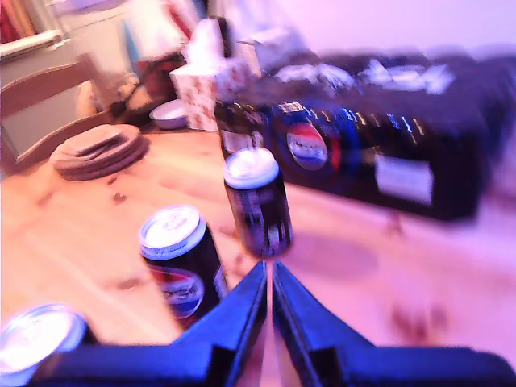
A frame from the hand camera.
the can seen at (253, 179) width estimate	6.1 cm.
